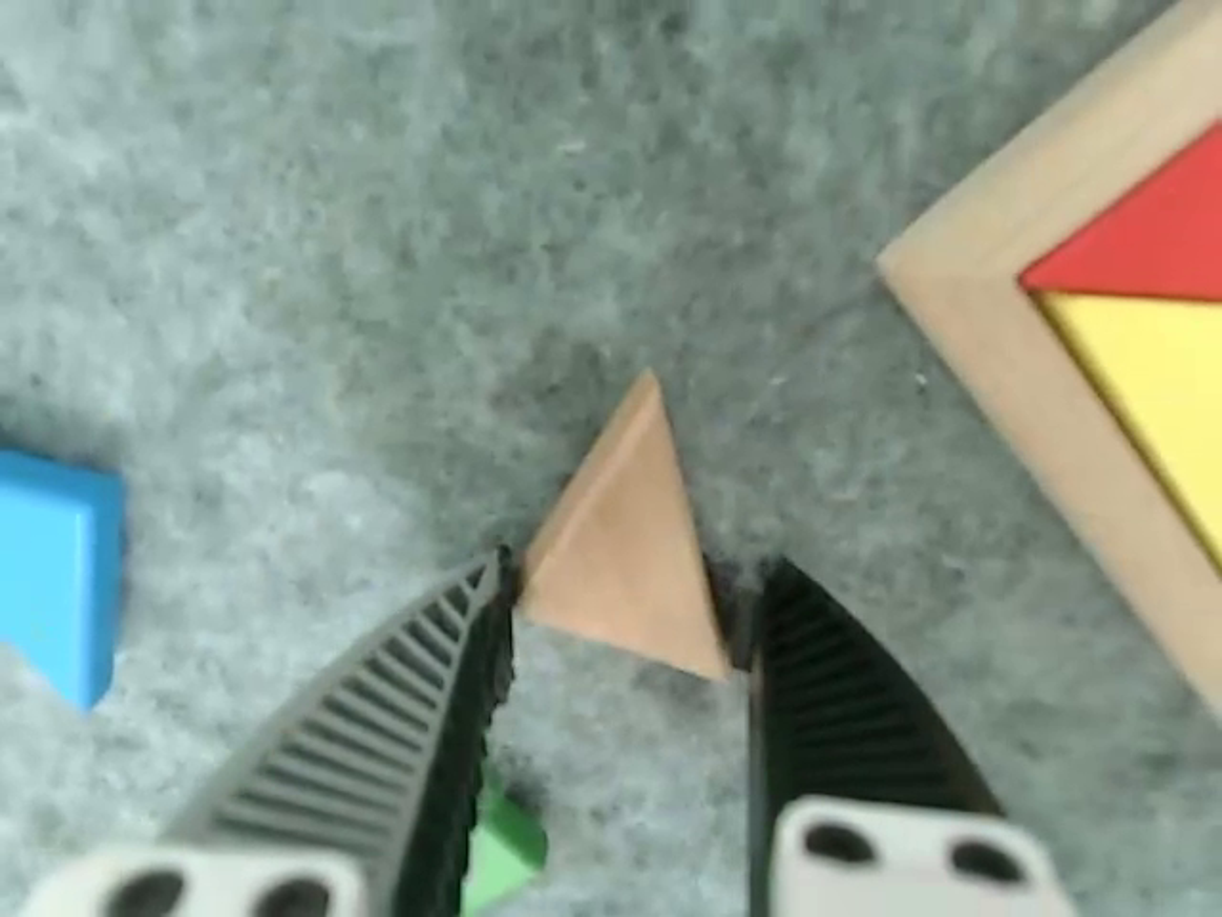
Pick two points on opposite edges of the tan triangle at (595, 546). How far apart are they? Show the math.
Real size ≈ 2.2 cm
Edges: (523, 565), (694, 522)
Apparent size = √((694 − 523)² + (565 − 522)²) = 176 px
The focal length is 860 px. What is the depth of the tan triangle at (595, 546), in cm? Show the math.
Distance from the camera = focal length × real size ÷ apparent size = 860 × 2.2 ÷ 176 = 10.8 cm
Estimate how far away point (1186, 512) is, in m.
0.101
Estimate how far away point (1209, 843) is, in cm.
13.9
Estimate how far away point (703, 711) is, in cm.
12.2
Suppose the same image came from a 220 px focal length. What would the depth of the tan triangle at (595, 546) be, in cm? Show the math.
Distance from the camera = focal length × real size ÷ apparent size = 220 × 2.2 ÷ 176 = 2.8 cm
